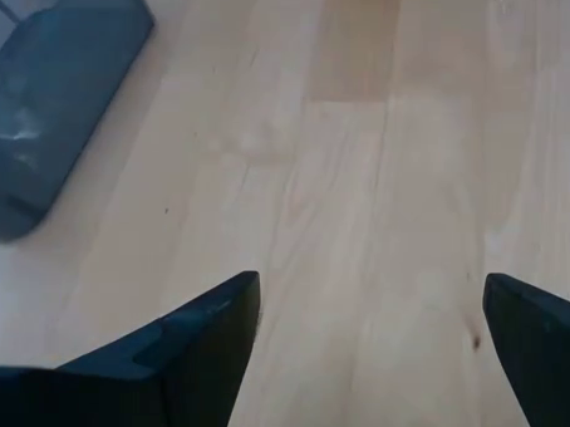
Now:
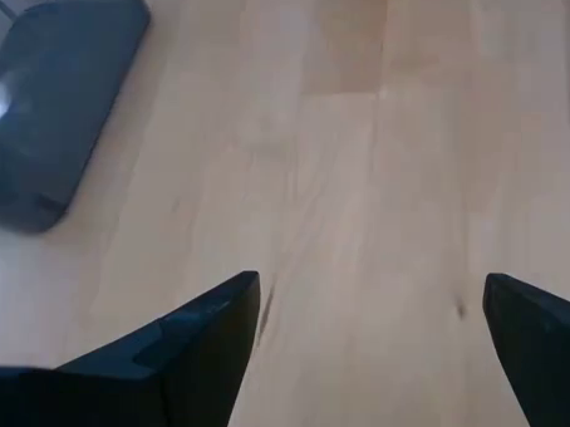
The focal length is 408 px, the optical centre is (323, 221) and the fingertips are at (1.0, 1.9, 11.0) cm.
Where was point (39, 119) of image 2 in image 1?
[29, 122]
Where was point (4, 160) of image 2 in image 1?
out of view
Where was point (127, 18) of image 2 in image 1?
[130, 23]
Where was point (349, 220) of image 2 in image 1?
[352, 229]
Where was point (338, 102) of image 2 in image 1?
[343, 109]
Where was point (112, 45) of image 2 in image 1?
[111, 47]
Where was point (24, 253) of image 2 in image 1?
out of view
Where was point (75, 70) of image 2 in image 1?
[70, 70]
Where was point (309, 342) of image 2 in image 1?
[304, 357]
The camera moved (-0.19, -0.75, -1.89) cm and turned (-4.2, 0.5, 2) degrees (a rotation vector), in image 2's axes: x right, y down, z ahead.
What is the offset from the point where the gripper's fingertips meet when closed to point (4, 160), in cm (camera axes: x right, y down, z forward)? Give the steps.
Same point in image 1: out of view, so can't triangulate
Estimated depth: about 19.2 cm
Right of the camera: about -15.3 cm
Down from the camera: about -2.9 cm
Offset = (right, down, depth) - fingertips = (-15.3, -2.9, 19.2) - (1.0, 1.9, 11.0) = (-16.3, -4.8, 8.2) cm
Between the fingers? no
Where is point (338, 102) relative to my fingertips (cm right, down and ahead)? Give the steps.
Same point in image 1: (343, 109)
Lens distortion: small
Without the rotation = (343, 109) rotated by (4.2, -0.5, -2) degrees = (335, 76)
Parallax in y = 76 - 102 = -26 px
Pixels from centre = 76 - 221 = -145 px
Depth = (focal length * move down - pixels from centre * move ahead) / parallax = (408 * (-0.75) - (-145) * (-1.89)) / (-26) = (-306 - 274.05) / (-26) = -580.05 / (-26) = 22.3 cm
Right of the camera = (x - centre x) * depth / focal length = (338 - 323) * 22.3 / 408 = 0.8 cm
Down from the camera = (y - centre y) * depth / focal length = (102 - 221) * 22.3 / 408 = -6.5 cm
Offset = (right, down, depth) - fingertips = (0.8, -6.5, 22.3) - (1.0, 1.9, 11.0) = (-0.2, -8.4, 11.3) cm
Between the fingers? no
